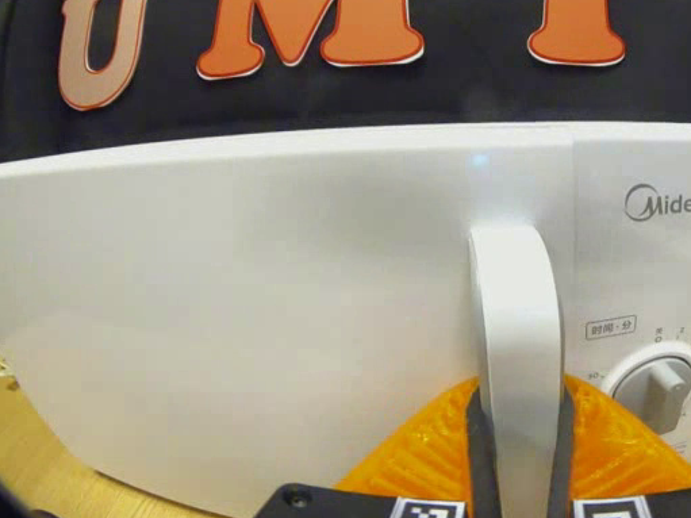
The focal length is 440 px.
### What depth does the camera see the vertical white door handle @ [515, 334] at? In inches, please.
Approximately 4.1 in.

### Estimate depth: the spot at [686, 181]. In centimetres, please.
The depth is 10.2 cm.

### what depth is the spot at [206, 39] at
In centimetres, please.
Roughly 63.5 cm.

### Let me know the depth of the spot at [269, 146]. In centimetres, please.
Close to 12.8 cm.

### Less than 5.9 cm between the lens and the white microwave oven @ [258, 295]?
no

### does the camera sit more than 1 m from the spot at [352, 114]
no

